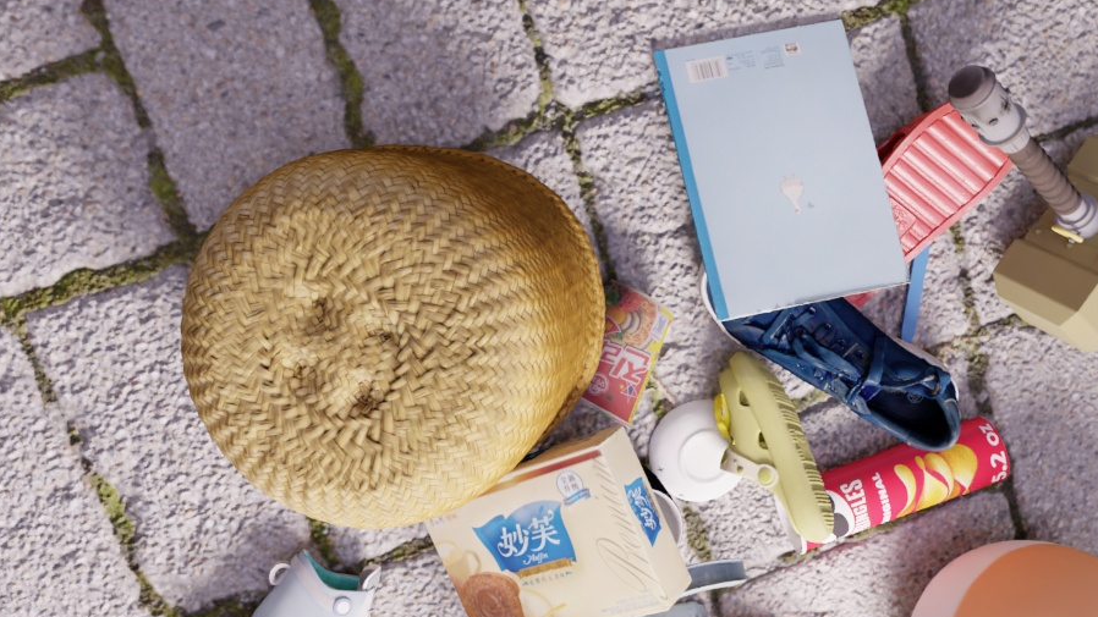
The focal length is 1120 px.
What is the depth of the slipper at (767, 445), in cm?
105.0
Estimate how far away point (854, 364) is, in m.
0.962
